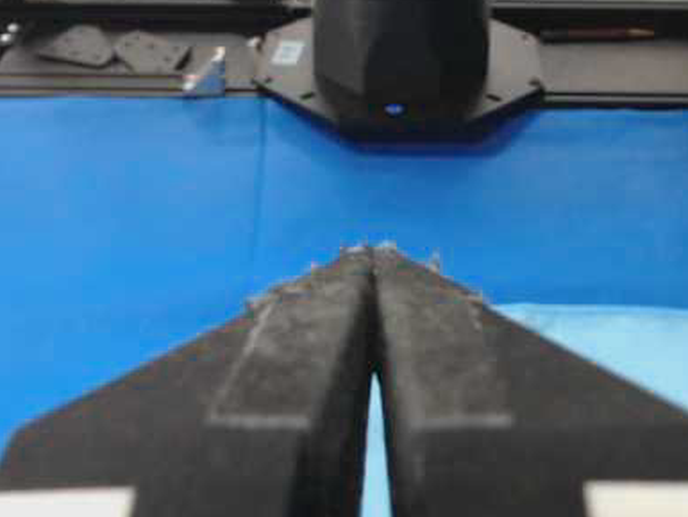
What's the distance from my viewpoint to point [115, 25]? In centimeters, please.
It's roughly 90.7 cm from the lens.
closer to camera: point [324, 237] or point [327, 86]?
Point [324, 237] is closer.
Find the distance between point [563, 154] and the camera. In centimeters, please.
The camera is 74.0 cm from point [563, 154].
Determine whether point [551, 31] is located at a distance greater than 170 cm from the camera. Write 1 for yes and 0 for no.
0
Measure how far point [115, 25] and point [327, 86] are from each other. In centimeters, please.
That's roughly 22.6 cm.
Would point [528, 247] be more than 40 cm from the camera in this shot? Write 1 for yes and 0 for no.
1
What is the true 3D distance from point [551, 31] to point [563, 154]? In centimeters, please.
The distance is about 18.8 cm.
